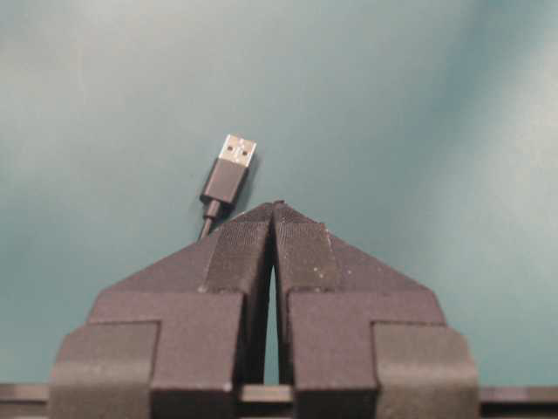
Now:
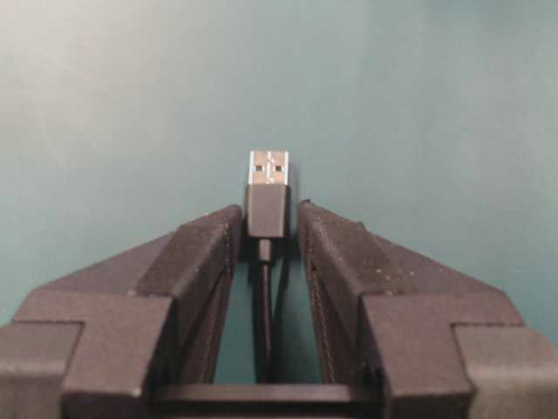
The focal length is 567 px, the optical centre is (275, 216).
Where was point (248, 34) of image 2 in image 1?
[201, 103]
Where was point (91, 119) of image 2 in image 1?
[72, 122]
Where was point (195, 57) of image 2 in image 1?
[160, 106]
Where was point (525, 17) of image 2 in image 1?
[383, 152]
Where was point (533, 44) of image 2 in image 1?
[383, 171]
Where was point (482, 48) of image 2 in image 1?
[351, 163]
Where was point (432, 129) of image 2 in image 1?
[304, 203]
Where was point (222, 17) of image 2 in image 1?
[188, 86]
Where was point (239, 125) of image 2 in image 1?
[175, 160]
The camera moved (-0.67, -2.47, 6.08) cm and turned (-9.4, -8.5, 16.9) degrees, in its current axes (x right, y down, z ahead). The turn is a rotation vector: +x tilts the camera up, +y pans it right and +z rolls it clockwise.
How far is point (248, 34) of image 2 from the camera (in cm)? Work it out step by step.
Same point in image 1: (201, 103)
Lens distortion: small
With the camera's turn undone = (201, 103) rotated by (9.4, 8.5, -16.9) degrees = (239, 21)
Disparity in y = 21 - 34 = -13 px
Pixels from centre = 21 - 216 = -195 px
Depth = (focal length * move down - pixels from centre * move ahead) / disparity = (567 * (-2.47) - (-195) * 6.08) / (-13) = (-1400.49 - (-1185.6)) / (-13) = -214.89 / (-13) = 16.5 cm
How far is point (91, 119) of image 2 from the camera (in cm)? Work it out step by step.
Same point in image 1: (72, 122)
Lens distortion: small
With the camera's turn undone = (72, 122) rotated by (9.4, 8.5, -16.9) degrees = (125, 82)
Disparity in y = 82 - 119 = -37 px
Pixels from centre = 82 - 216 = -134 px
Depth = (focal length * move down - pixels from centre * move ahead) / disparity = (567 * (-2.47) - (-134) * 6.08) / (-37) = (-1400.49 - (-814.72)) / (-37) = -585.77 / (-37) = 15.8 cm
